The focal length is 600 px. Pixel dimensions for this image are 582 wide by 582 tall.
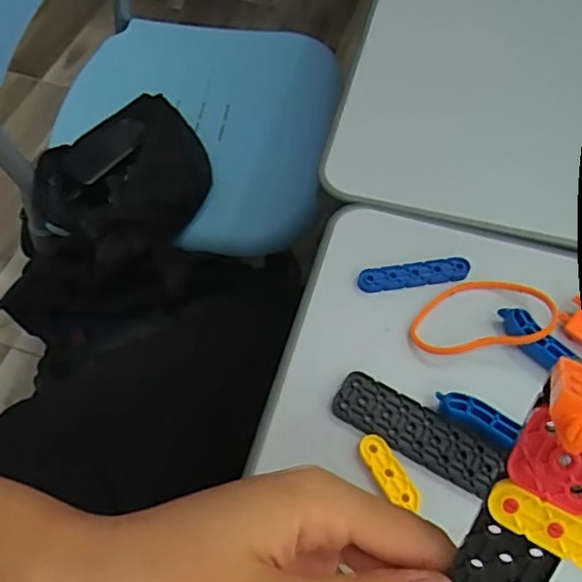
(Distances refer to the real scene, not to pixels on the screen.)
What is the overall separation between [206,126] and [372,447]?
0.660 meters

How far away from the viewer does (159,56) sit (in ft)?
3.270

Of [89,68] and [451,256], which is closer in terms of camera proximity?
[451,256]

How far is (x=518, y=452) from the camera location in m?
0.171

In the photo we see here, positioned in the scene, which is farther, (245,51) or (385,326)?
(245,51)

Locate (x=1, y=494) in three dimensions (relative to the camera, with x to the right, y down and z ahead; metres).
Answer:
(-0.114, 0.080, 0.237)

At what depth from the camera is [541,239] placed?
13.91 inches

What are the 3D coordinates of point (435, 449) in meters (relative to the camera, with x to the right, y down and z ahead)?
(0.067, 0.074, 0.281)

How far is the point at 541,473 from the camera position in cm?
16.8

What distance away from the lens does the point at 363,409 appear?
0.957 feet

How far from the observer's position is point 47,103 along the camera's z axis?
1.350m

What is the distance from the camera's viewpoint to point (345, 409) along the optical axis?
0.292 m

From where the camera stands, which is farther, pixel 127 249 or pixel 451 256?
pixel 127 249

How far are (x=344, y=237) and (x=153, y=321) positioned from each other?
432mm

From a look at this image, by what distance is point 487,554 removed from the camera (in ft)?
0.604

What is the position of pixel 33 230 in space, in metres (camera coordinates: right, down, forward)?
(-0.324, -0.076, 0.759)

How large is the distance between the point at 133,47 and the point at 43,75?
547mm

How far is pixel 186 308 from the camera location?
0.726 m

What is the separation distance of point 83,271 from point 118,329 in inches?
3.71

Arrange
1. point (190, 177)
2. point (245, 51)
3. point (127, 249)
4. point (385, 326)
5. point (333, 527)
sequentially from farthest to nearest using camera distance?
point (245, 51), point (190, 177), point (127, 249), point (385, 326), point (333, 527)

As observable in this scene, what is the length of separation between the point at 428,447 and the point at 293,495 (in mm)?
102

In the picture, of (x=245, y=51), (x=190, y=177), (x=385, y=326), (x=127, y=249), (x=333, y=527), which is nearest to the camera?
(x=333, y=527)

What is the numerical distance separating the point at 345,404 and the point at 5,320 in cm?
92.8
